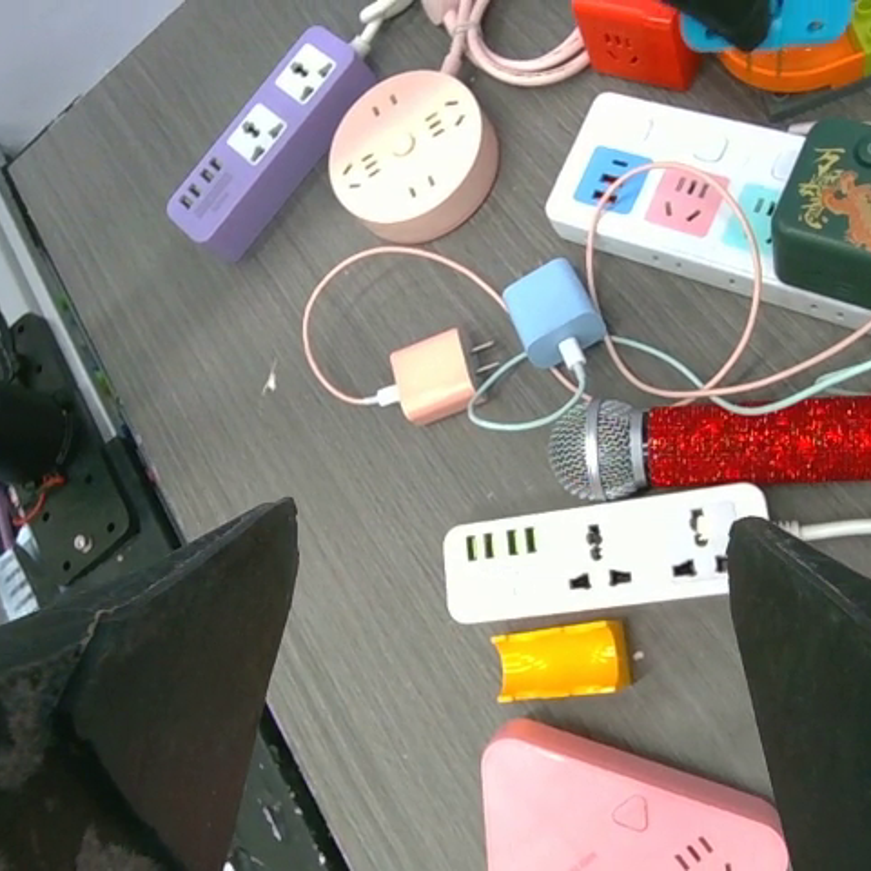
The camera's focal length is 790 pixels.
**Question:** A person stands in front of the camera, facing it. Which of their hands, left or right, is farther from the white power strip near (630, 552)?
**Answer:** right

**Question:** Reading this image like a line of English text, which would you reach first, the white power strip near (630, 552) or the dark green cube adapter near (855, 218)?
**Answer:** the white power strip

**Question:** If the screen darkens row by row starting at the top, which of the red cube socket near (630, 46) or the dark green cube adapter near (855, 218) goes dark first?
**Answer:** the red cube socket

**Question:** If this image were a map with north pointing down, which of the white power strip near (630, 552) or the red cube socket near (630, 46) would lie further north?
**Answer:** the white power strip

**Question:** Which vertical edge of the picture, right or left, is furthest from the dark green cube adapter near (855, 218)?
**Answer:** left

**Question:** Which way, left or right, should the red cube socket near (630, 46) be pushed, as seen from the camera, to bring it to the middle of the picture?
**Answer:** left

